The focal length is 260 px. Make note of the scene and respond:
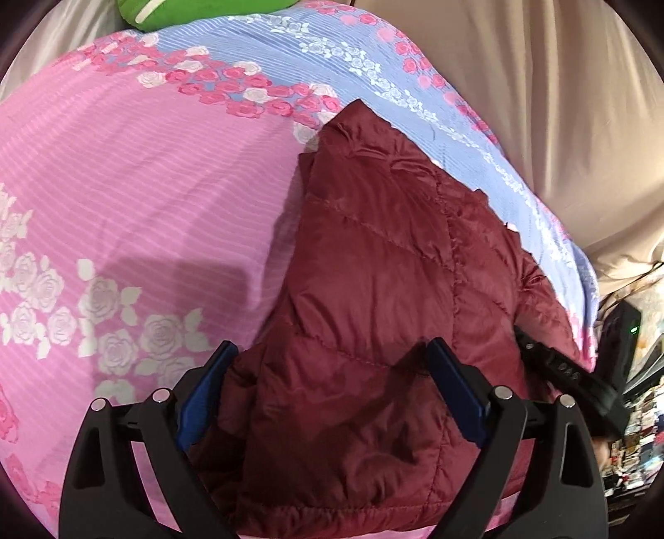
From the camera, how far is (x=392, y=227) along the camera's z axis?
0.460 ft

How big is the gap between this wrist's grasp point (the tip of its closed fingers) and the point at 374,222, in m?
0.065

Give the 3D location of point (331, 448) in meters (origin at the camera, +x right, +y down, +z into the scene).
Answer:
(0.000, 0.069, 0.080)

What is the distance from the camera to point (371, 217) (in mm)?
136

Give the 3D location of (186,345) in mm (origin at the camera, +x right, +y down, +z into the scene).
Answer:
(-68, 36, 103)

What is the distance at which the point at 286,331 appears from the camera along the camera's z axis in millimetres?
98

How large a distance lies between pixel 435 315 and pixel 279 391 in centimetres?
8.9

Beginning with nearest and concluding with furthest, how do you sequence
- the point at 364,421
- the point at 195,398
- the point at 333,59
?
the point at 195,398 < the point at 364,421 < the point at 333,59

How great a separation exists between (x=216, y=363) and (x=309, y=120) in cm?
23.5

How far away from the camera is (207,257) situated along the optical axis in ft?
0.415

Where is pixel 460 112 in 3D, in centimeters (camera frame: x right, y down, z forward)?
(27.8, -34.0, 42.3)

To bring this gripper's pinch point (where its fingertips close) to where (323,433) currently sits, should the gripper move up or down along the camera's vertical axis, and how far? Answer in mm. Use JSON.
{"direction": "down", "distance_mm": 29}

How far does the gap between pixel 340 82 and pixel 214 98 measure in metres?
0.188

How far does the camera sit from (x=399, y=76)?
35.7cm

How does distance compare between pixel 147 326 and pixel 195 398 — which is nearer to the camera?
pixel 195 398

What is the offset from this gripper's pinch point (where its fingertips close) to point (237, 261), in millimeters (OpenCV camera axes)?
(-51, -39, 4)

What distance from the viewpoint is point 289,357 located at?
0.305 ft

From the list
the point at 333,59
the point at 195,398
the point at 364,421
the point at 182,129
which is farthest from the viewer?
the point at 333,59

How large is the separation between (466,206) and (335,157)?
123 mm

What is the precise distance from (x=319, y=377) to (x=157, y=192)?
0.456 feet

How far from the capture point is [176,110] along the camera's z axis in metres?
0.159

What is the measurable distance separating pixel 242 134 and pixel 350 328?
17.4 cm

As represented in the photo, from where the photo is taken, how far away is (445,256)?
0.497 feet

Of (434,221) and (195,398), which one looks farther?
(434,221)

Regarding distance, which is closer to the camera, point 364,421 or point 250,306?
point 364,421

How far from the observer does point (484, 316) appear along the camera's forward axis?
0.491 ft

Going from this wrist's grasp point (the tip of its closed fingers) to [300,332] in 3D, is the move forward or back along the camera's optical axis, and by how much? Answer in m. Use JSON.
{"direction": "back", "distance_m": 0.031}
